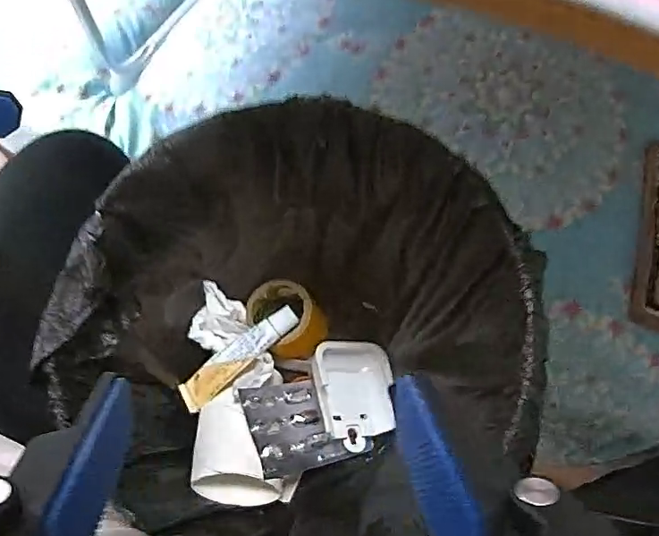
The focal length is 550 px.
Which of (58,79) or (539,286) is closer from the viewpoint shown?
(539,286)

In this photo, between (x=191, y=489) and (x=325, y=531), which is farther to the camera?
(x=191, y=489)

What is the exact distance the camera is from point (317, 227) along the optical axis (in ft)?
1.131

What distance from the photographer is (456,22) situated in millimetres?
465

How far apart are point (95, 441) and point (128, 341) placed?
211 millimetres

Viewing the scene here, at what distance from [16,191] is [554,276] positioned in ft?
1.348

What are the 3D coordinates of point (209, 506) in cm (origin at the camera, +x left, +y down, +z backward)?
(6.5, 13.4, -28.3)

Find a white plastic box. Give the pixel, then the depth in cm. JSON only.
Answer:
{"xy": [351, 386], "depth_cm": 35.4}

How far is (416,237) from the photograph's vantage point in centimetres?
28.7

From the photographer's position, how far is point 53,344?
244 millimetres

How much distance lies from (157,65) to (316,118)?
0.354 meters

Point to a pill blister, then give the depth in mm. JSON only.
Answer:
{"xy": [289, 426], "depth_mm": 332}

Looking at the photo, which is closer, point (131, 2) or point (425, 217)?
point (425, 217)

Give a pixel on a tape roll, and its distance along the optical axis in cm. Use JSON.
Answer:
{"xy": [314, 330], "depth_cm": 36.0}

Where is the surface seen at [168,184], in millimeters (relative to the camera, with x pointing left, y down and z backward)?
(86, -45, -284)

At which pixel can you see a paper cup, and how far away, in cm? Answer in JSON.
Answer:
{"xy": [226, 457], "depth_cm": 30.3}

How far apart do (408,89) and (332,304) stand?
0.199m

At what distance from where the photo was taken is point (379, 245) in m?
0.322

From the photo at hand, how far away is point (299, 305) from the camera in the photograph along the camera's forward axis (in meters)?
0.370

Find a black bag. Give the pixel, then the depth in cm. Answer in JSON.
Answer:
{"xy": [365, 207], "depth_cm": 30.9}

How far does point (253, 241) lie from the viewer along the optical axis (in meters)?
0.359

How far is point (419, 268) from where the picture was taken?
0.297 metres
